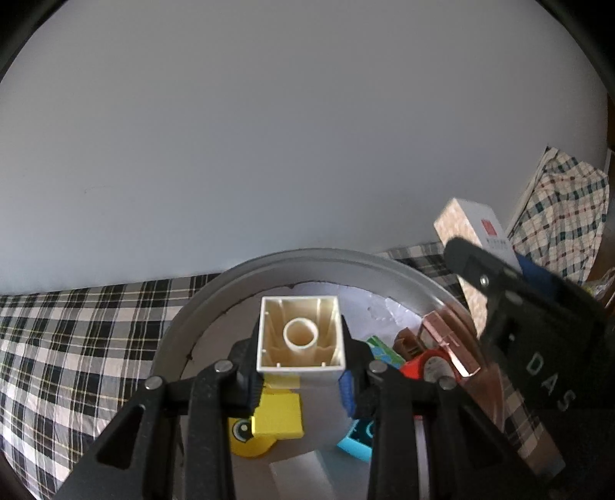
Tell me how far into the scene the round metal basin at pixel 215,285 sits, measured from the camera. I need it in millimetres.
186 mm
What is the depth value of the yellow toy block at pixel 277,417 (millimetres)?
110 mm
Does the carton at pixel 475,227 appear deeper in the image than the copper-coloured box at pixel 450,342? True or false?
false
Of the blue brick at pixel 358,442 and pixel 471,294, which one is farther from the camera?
the blue brick at pixel 358,442
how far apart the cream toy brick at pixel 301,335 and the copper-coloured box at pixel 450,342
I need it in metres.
0.154 m
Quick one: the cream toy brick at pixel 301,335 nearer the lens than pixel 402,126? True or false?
true
